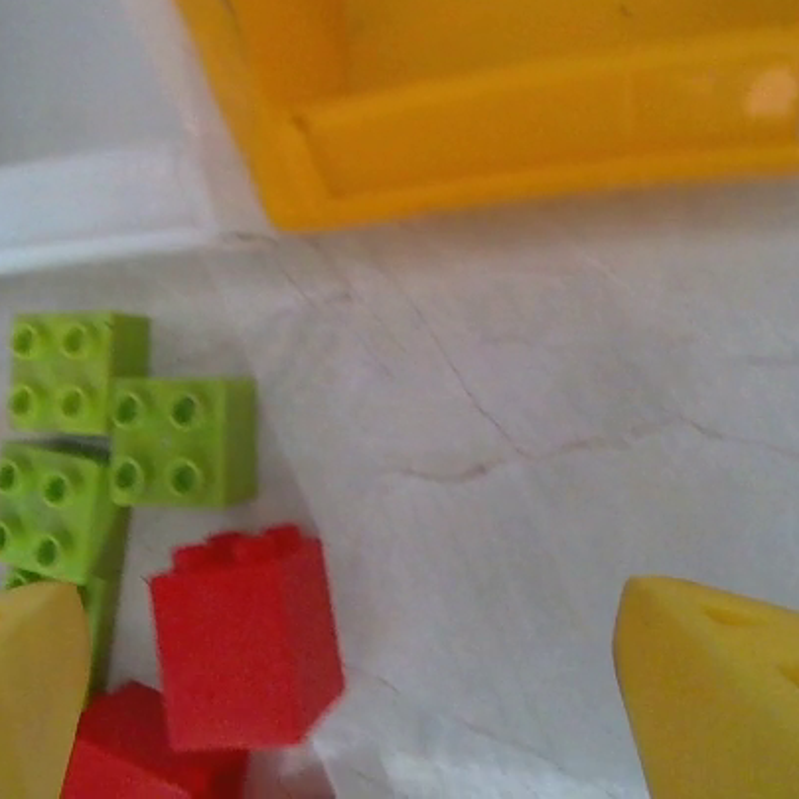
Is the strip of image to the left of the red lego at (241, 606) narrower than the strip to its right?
yes

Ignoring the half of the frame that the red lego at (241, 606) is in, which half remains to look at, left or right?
right

